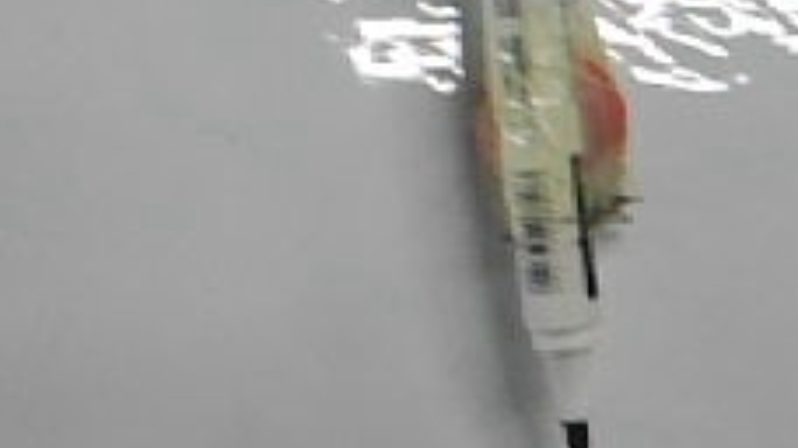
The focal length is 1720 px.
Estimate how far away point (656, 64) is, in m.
0.345
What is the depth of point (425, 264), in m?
0.337
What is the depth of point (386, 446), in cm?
33.6
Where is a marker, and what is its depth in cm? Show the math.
Position in the image: (526, 71)
Edge pixels: (486, 103), (576, 92)
Size in pixels = √((576 - 486)² + (103 - 92)²) = 91 px
True size ≈ 1.7 cm
Distance from the camera = focal length · true size / size in pixels = 1720 · 1.7 / 91 = 32.1 cm
